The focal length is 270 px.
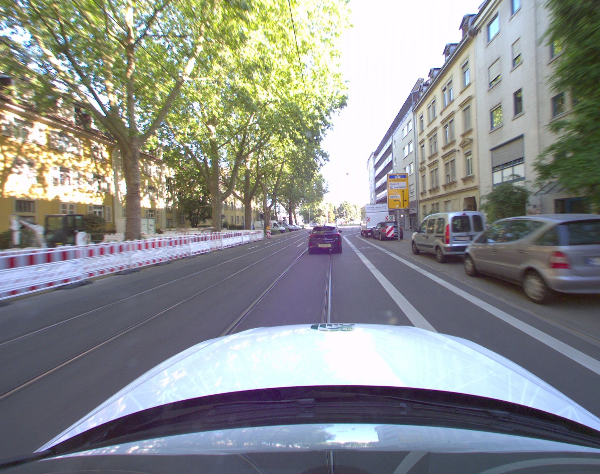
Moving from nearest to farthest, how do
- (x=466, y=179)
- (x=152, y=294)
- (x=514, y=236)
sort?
(x=514, y=236), (x=152, y=294), (x=466, y=179)

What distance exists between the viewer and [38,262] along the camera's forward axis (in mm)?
7606

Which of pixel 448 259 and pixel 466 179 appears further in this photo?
pixel 466 179

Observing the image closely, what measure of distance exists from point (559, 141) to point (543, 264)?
424 inches

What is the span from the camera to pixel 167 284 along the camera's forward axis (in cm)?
794

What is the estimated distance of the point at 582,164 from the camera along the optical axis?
8459 millimetres

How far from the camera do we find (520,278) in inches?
195

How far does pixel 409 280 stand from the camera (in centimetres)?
676

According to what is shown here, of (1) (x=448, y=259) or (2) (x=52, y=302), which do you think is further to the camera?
(1) (x=448, y=259)

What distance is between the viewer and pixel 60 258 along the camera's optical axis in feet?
26.7

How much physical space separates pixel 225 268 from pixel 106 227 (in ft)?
80.5

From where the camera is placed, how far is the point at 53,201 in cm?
2375

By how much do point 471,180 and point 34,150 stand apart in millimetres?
32811

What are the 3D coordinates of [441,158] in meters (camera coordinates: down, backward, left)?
(-7.29, -23.82, -13.38)

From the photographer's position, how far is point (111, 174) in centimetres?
2928

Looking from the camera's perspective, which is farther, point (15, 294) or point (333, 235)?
point (333, 235)

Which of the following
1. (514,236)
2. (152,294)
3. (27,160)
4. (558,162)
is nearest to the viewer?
(514,236)

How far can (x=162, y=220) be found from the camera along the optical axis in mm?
38007

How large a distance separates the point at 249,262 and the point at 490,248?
28.4 ft

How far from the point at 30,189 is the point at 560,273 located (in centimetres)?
3041

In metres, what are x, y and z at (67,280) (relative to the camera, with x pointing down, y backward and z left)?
(1.16, -8.33, 6.35)

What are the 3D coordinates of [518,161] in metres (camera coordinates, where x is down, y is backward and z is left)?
(-5.00, -16.35, -14.70)

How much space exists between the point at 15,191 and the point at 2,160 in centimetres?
211
